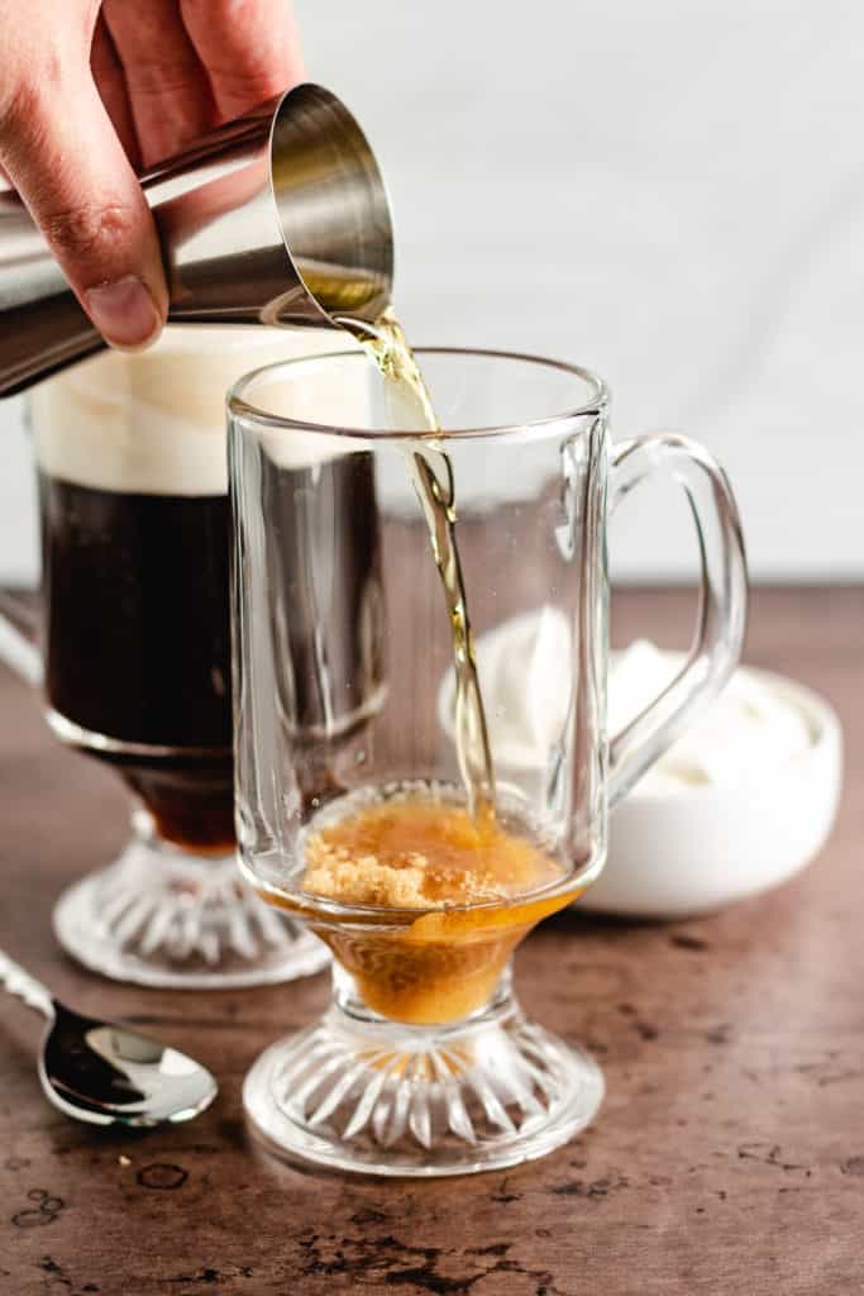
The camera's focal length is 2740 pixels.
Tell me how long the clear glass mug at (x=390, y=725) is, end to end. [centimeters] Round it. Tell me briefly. The real-world length of the clear glass mug at (x=390, y=725) comes to approximately 16cm.
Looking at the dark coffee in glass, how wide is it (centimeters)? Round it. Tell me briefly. In reality, the dark coffee in glass is 7cm wide.
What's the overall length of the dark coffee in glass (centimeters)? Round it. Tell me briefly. The real-world length of the dark coffee in glass comes to approximately 14cm.
